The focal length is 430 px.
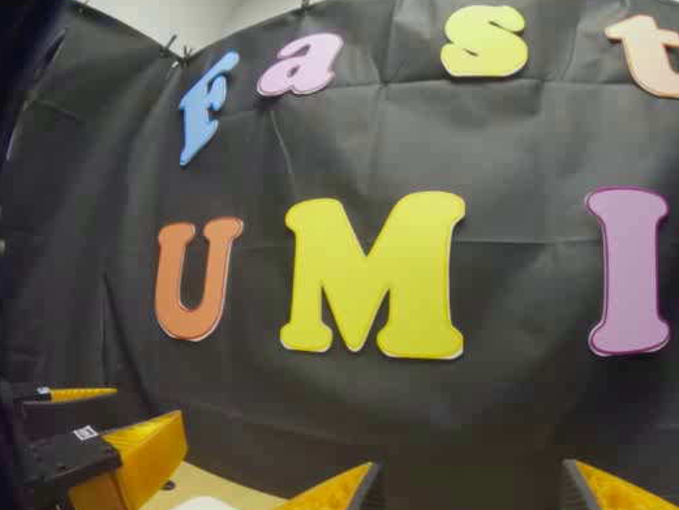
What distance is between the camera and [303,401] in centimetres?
81.0

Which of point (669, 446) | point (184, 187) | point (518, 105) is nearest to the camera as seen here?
point (669, 446)

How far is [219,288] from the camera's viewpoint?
0.954 metres

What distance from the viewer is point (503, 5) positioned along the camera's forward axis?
0.808m

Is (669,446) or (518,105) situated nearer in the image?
(669,446)

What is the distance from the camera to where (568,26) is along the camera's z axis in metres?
0.740

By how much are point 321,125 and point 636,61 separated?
69.9cm

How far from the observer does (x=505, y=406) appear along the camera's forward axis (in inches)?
25.63

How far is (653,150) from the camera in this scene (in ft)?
2.065

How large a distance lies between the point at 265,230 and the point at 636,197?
2.435 feet

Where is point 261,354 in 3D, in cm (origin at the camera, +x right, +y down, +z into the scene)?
(-17.1, 22.4, 87.3)

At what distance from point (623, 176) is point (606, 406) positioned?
48.0 centimetres

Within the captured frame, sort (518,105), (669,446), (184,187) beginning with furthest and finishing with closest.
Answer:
1. (184,187)
2. (518,105)
3. (669,446)

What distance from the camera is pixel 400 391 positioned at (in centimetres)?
72.9

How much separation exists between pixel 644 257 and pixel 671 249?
66 millimetres

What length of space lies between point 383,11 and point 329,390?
99.8 centimetres

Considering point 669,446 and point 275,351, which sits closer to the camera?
point 669,446

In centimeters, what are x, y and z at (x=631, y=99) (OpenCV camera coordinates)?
(53.6, -38.8, 66.1)

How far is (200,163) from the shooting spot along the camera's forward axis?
3.504 ft

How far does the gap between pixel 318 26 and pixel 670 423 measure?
1.307 m

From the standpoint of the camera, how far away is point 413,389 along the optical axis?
2.364ft

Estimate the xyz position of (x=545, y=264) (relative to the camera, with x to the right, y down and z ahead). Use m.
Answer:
(0.346, 0.009, 0.667)
